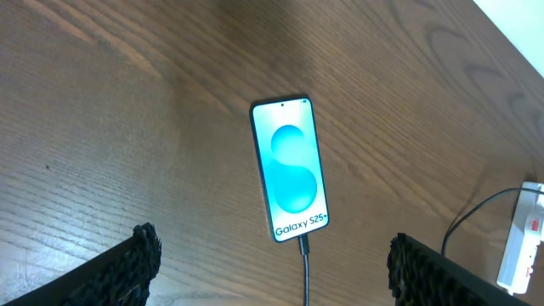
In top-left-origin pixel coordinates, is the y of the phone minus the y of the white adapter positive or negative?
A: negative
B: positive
A
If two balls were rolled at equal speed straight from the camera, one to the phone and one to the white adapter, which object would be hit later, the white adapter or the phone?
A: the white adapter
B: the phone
A
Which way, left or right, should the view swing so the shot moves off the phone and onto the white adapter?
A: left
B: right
B
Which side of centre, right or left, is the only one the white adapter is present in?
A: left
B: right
B
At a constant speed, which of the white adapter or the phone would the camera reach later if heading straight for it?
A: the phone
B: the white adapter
B
